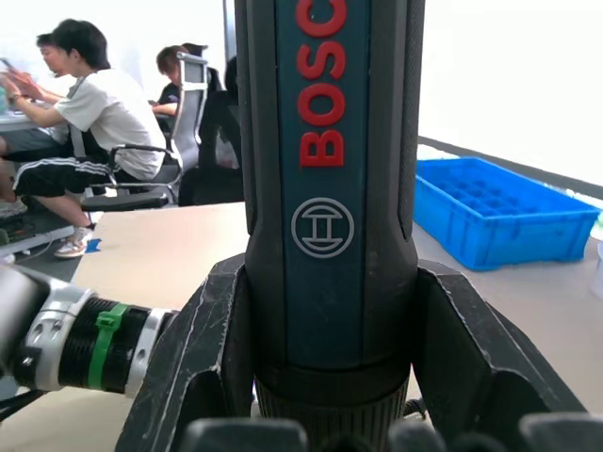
the surface at <358, 318> → the surface at <364, 431> length: 28 mm
straight-line distance the surface at <320, 316> to the surface at <326, 411>: 21 mm
closer: the surface at <349, 160> or the surface at <439, 208>: the surface at <349, 160>
